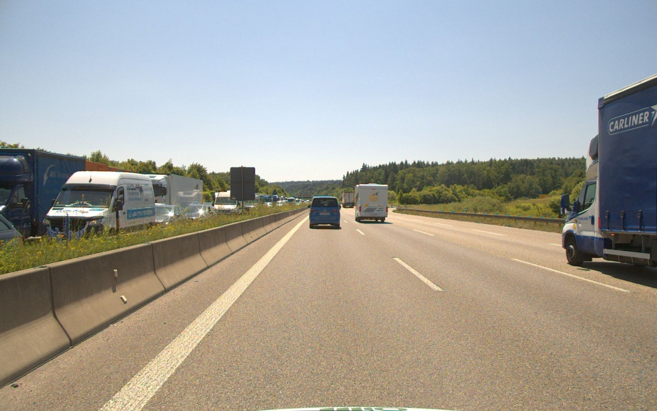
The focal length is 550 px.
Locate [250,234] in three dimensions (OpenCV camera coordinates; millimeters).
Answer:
(-3165, 1160, 20911)

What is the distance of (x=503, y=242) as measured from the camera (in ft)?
71.4

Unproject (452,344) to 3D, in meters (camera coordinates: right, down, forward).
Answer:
(1.28, 1.46, 5.93)

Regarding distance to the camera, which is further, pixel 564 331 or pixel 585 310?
pixel 585 310

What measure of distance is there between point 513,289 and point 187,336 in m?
5.96

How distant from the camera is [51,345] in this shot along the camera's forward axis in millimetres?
5301

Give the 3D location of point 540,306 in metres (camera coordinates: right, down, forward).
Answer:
(3.04, 1.46, 8.12)

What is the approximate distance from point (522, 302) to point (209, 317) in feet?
15.4

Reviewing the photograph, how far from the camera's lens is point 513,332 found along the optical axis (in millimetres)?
6463

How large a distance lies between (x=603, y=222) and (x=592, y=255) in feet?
2.93

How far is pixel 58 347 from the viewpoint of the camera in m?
5.38

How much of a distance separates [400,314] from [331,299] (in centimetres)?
141

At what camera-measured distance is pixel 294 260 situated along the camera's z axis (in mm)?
14229

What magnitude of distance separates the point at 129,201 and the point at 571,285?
14.7m

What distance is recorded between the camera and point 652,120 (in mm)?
10702

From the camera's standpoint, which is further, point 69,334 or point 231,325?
point 231,325

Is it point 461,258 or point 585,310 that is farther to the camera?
point 461,258

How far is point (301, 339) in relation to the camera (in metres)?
6.01

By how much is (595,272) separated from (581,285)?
2.28 metres

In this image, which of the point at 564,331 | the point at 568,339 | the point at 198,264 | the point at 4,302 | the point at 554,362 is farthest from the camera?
the point at 198,264

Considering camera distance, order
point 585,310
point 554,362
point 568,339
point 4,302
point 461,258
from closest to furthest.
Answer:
point 4,302 → point 554,362 → point 568,339 → point 585,310 → point 461,258

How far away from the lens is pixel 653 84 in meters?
10.6

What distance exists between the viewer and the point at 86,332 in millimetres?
6001
